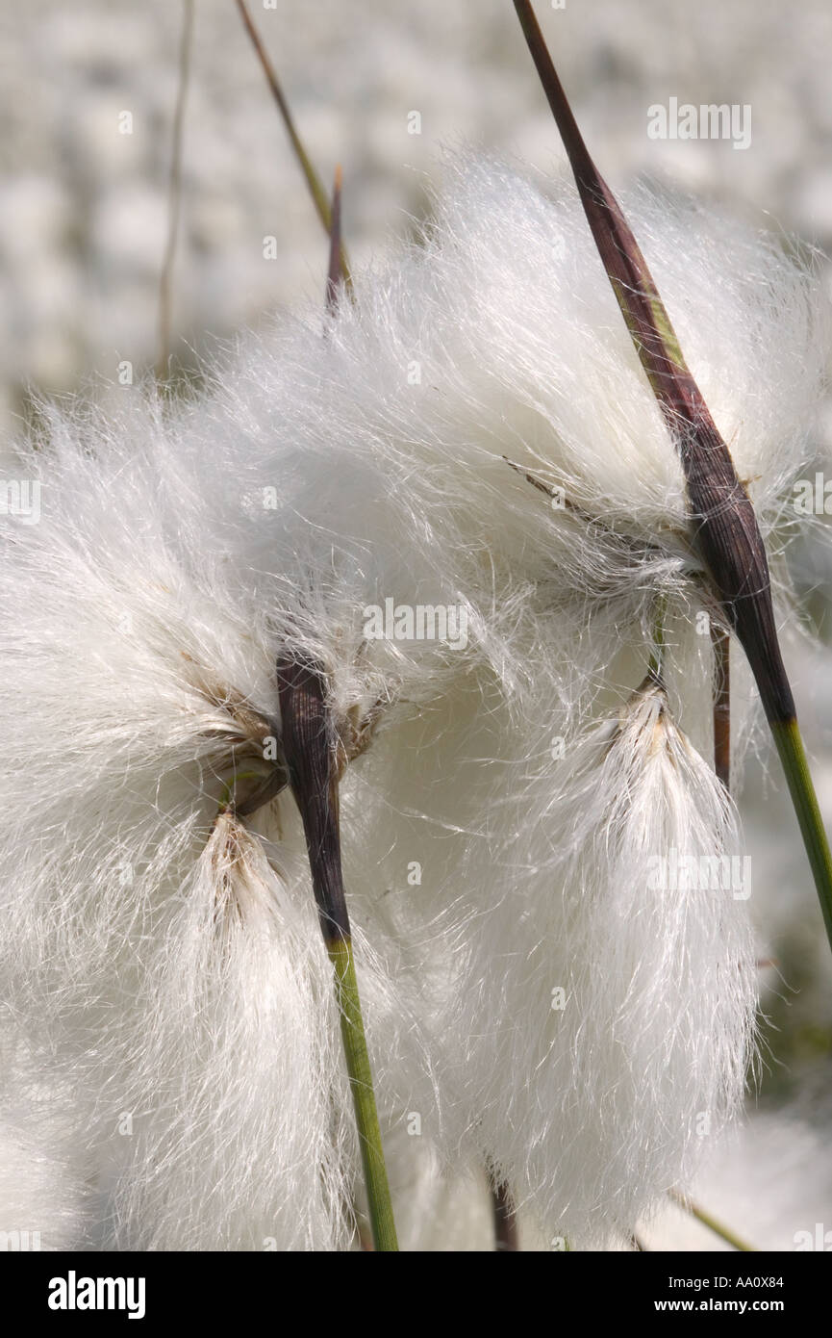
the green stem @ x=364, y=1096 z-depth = 11.5 centimetres
